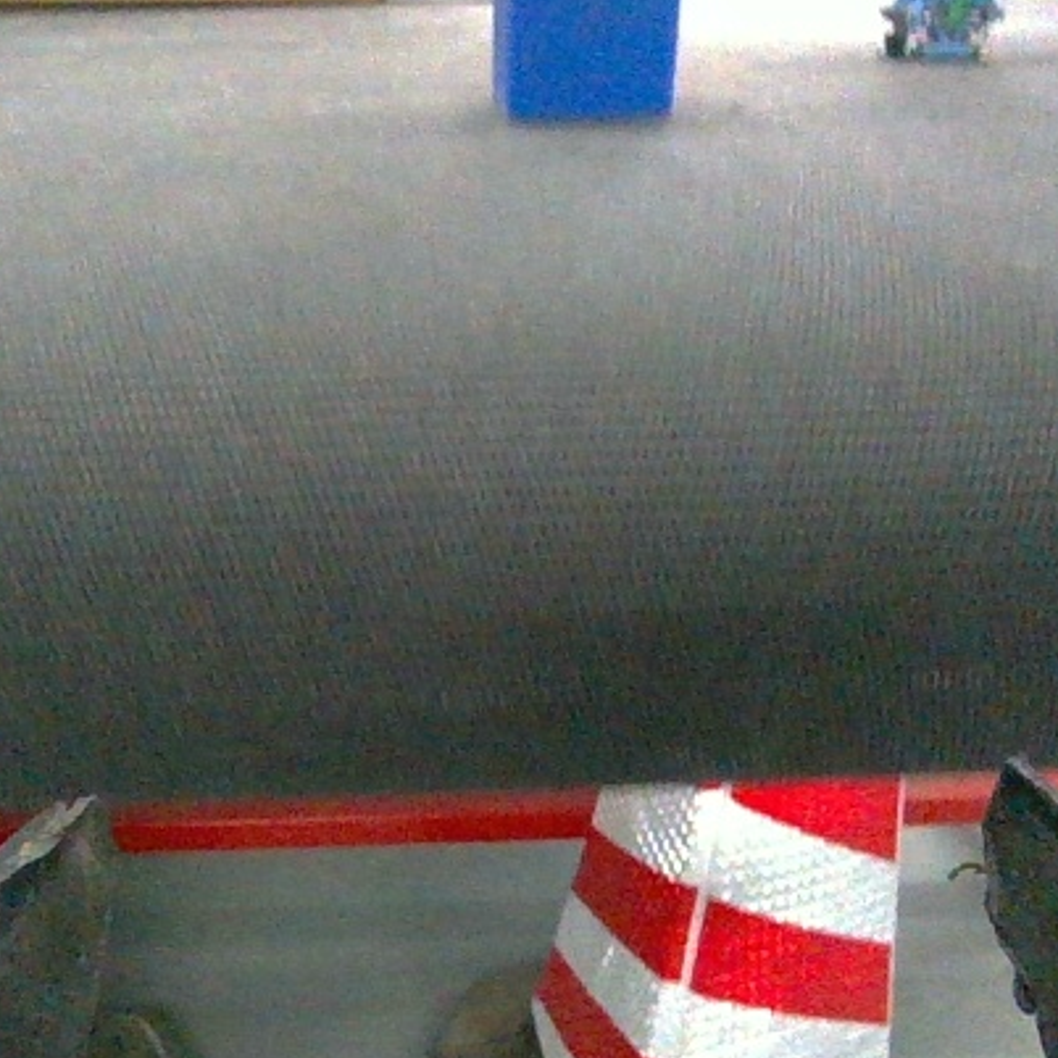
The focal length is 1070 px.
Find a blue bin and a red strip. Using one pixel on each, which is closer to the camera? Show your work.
Blue bin: pixel (585, 3), depth ~ 26.7 cm
Red strip: pixel (772, 964), depth ~ 61.0 cm
Comparison: 26.7 < 61.0
Answer: blue bin
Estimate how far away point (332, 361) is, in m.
0.148
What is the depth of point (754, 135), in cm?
26.5
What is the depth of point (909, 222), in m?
0.183
